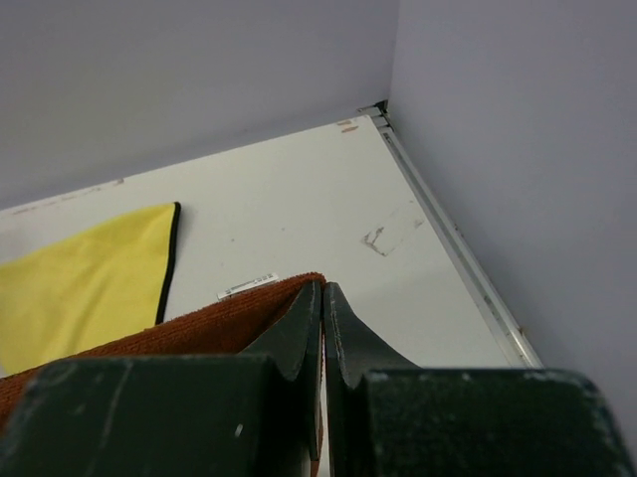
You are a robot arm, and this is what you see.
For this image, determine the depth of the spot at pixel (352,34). About 60.5 cm.
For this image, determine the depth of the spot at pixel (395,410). About 3.1 cm.
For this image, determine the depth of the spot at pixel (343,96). About 69.8 cm.
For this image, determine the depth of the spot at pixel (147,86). About 56.2 cm.
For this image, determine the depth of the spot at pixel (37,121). About 54.8 cm.
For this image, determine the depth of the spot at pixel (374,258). About 54.9 cm.
